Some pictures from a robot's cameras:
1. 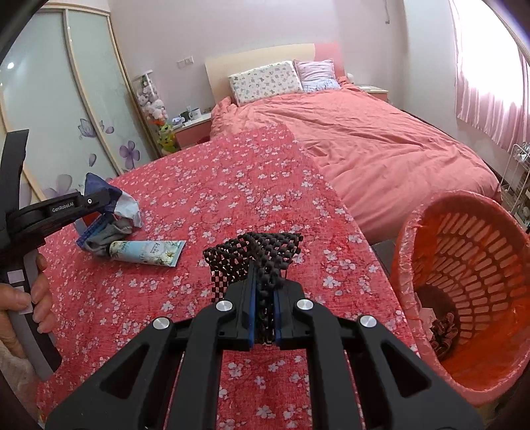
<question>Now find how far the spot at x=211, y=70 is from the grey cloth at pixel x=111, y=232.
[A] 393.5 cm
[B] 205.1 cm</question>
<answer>B</answer>
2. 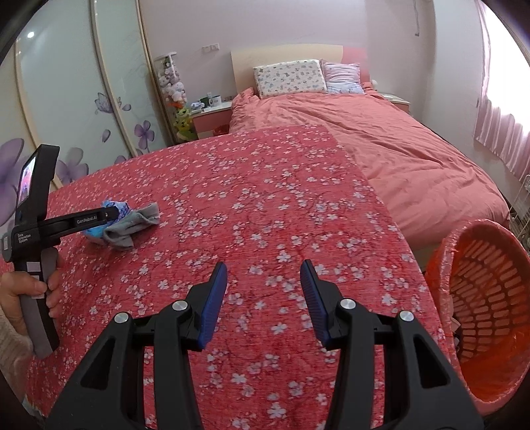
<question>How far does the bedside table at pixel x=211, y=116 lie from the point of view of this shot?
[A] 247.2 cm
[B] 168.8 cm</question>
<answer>B</answer>
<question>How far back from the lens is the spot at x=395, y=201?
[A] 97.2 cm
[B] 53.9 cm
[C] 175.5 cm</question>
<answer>B</answer>
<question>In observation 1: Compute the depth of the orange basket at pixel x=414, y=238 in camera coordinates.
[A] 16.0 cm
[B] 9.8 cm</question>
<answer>A</answer>
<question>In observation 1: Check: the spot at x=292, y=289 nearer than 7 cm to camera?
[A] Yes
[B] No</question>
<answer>B</answer>
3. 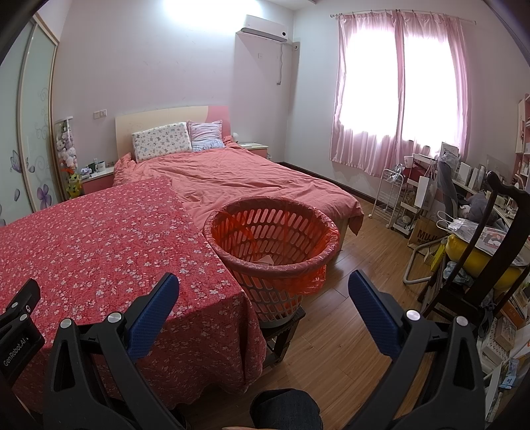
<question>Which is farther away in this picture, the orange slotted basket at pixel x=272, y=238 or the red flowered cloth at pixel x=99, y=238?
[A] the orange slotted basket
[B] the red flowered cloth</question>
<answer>A</answer>
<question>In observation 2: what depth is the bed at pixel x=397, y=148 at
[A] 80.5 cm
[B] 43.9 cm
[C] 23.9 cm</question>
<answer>A</answer>
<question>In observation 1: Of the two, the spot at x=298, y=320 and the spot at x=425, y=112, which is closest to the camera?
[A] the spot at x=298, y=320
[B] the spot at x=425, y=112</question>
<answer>A</answer>
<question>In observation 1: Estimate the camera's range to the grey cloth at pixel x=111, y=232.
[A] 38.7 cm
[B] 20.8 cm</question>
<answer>B</answer>
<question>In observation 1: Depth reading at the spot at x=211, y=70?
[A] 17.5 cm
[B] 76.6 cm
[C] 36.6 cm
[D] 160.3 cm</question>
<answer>D</answer>
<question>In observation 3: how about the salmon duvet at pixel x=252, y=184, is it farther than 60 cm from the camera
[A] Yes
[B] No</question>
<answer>A</answer>
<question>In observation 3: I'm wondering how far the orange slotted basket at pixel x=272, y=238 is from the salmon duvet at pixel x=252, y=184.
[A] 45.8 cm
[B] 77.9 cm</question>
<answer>B</answer>
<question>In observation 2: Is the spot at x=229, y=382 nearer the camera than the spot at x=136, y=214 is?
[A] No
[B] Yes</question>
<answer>B</answer>
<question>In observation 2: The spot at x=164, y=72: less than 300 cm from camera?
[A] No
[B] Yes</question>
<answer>B</answer>
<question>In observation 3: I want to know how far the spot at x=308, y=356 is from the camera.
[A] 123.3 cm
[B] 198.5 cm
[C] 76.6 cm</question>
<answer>C</answer>
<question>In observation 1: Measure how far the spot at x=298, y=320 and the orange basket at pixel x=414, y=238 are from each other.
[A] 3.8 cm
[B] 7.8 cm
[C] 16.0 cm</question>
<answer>C</answer>
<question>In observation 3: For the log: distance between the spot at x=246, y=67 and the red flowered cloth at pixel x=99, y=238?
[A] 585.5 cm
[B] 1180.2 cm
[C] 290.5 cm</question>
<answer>C</answer>
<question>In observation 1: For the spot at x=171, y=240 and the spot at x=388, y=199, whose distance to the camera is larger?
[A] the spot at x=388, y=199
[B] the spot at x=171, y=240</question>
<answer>A</answer>
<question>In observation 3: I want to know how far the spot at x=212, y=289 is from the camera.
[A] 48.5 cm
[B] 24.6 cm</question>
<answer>B</answer>
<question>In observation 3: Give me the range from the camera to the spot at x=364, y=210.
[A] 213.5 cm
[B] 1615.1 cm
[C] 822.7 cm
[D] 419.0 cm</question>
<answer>A</answer>
